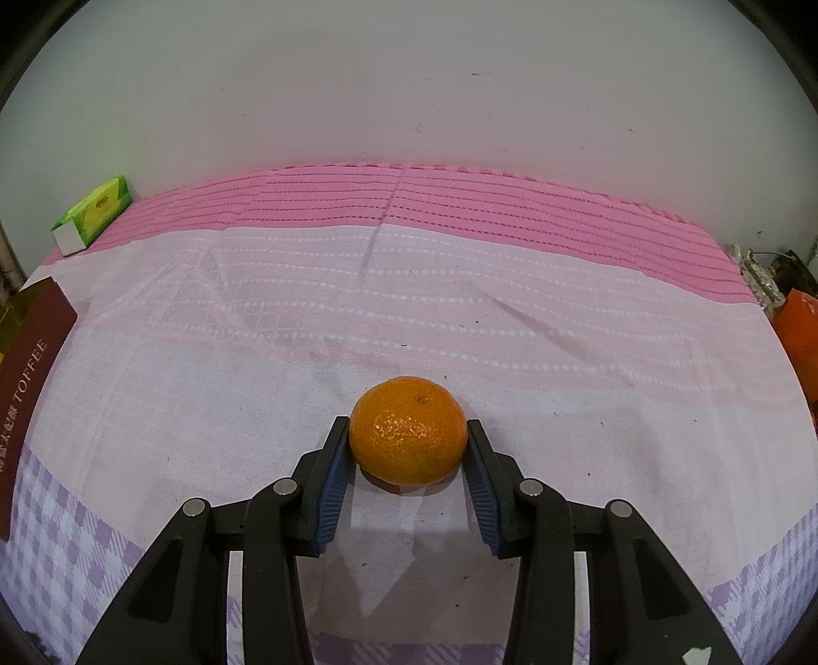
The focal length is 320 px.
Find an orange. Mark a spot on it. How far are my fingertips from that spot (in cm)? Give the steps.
Where the fingertips would meet: pixel (409, 434), depth ≈ 12.9 cm
Orange: pixel (407, 425), depth ≈ 9.4 cm
Ahead = object depth − fingertip depth = 9.4 − 12.9 = -3.5 cm
Right of the fingertips ≈ -0.1 cm
Down from the fingertips ≈ -1.3 cm
Straight-line distance = √(ahead² + right² + down²) = √((-3.5)² + (-0.1)² + (-1.3)²) = 3.7 cm
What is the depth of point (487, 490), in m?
0.077
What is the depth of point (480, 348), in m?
0.150
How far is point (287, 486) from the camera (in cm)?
7.4
